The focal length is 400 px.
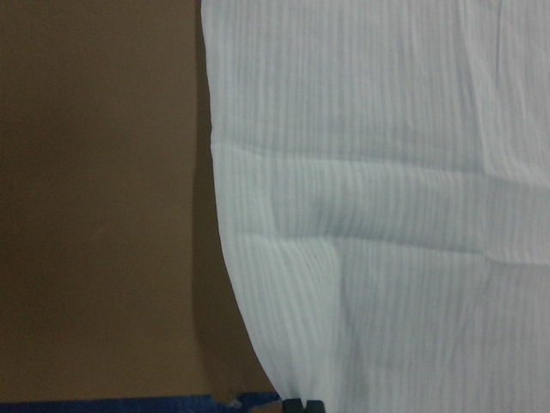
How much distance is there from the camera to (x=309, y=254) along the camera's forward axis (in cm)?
19.0

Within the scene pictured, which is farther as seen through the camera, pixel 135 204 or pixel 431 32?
pixel 431 32

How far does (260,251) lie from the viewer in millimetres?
185

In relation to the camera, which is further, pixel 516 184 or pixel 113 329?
pixel 516 184

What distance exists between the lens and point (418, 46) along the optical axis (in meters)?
0.218

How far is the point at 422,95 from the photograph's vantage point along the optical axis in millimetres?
214

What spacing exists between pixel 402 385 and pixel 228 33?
192mm

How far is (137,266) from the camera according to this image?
0.181 metres

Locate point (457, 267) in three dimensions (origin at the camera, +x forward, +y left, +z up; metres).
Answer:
(0.200, -0.091, -0.029)

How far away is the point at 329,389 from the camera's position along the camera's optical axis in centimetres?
18.1

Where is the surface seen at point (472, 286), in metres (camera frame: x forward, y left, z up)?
(0.200, -0.098, -0.039)

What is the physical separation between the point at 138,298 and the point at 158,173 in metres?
0.058

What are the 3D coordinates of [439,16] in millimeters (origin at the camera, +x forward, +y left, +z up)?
(222, -91, 107)

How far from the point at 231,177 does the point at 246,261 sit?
4.1 centimetres

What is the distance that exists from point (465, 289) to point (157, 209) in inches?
6.11

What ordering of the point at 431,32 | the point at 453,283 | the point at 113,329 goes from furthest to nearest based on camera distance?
the point at 431,32 > the point at 453,283 > the point at 113,329

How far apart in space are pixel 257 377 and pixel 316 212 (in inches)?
3.17

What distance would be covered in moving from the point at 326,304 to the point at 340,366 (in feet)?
0.098

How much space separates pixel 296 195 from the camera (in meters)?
0.194

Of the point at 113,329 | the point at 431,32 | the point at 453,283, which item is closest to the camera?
the point at 113,329

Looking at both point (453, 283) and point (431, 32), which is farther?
point (431, 32)

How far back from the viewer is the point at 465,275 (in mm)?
200

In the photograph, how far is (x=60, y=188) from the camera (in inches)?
7.13
